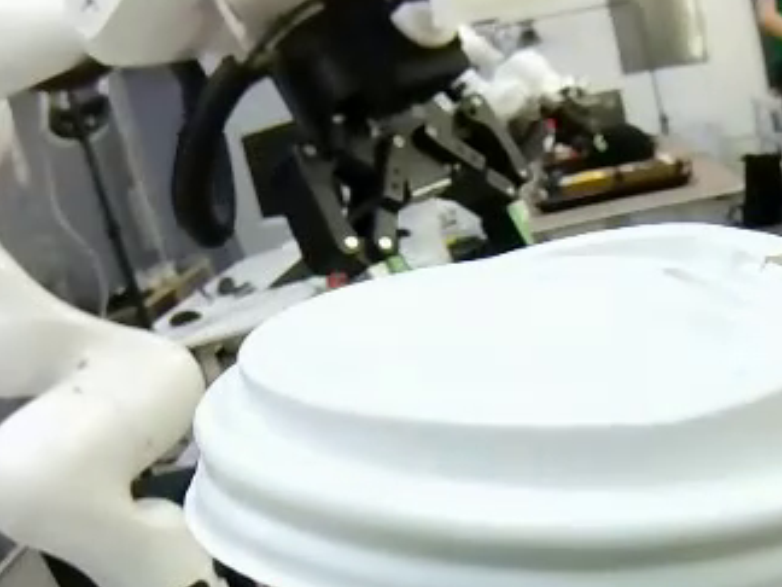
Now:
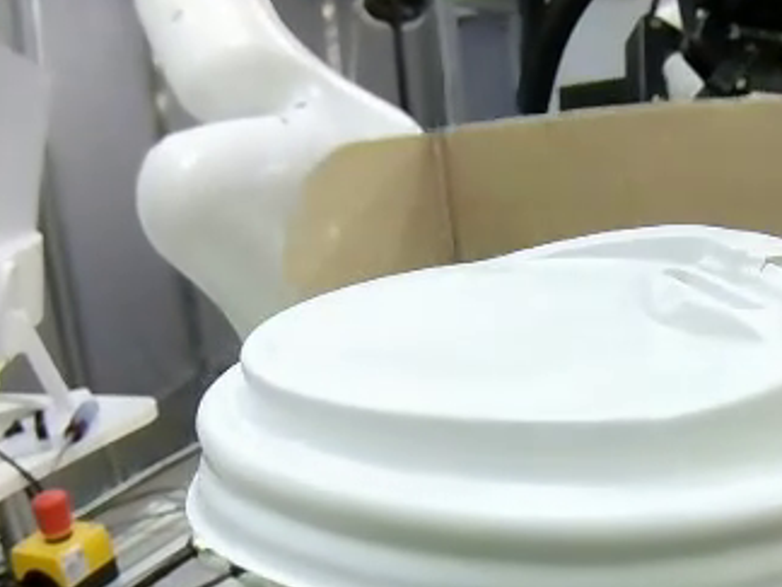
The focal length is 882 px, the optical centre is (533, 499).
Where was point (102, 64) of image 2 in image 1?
out of view
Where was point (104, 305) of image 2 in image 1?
out of view
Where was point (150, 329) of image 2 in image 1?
out of view
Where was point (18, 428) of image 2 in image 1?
out of view
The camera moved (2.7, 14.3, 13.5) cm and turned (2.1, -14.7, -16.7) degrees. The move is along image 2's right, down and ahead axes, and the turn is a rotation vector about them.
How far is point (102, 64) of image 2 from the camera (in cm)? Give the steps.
Match in image 1: out of view, so can't triangulate
Depth: about 314.6 cm
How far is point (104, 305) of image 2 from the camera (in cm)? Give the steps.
Match in image 1: out of view, so can't triangulate
Depth: about 344.1 cm
